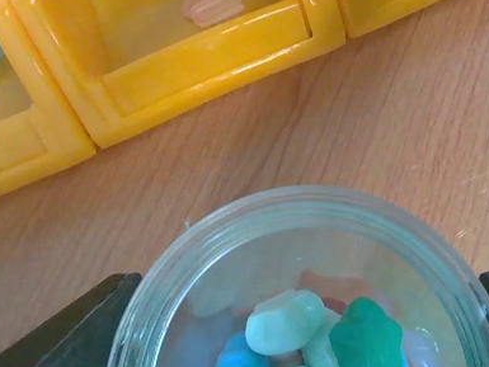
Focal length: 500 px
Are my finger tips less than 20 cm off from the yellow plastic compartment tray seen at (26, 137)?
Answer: yes
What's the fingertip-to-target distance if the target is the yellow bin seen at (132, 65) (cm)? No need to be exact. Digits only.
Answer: 15
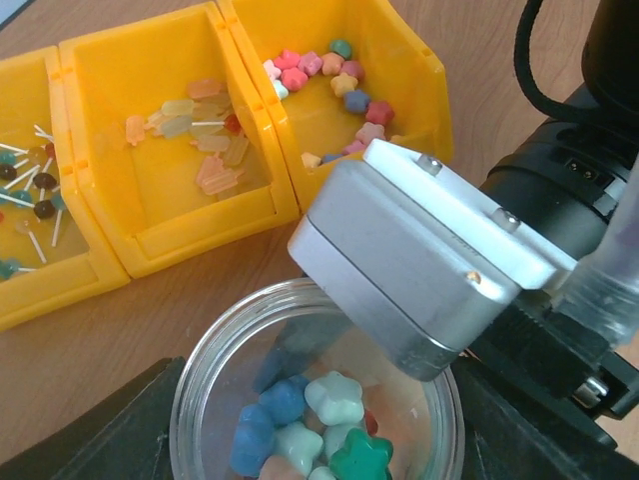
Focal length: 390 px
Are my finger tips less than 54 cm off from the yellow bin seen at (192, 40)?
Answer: yes
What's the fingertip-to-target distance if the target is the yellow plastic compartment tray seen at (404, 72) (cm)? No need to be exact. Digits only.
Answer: 26
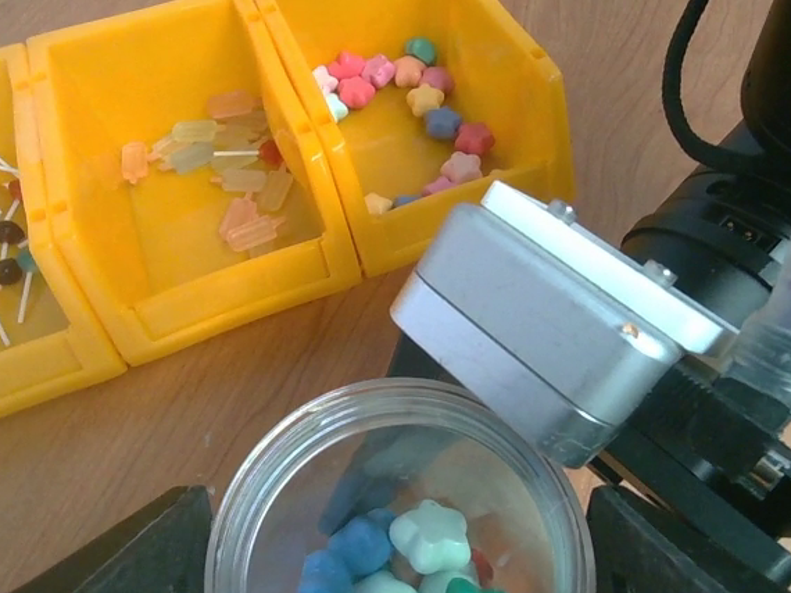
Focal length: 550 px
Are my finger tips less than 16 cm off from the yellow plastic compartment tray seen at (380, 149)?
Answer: no
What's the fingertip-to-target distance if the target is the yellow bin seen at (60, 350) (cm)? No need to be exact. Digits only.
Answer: 21
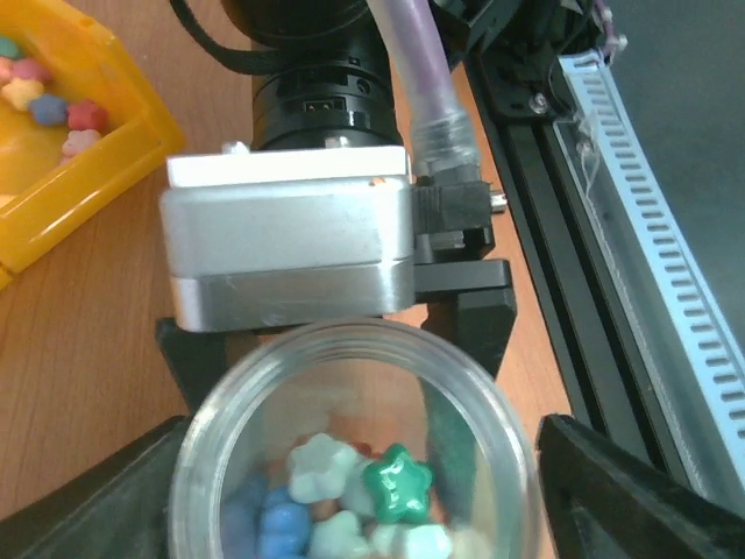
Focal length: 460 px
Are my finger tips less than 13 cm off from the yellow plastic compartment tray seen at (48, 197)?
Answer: no
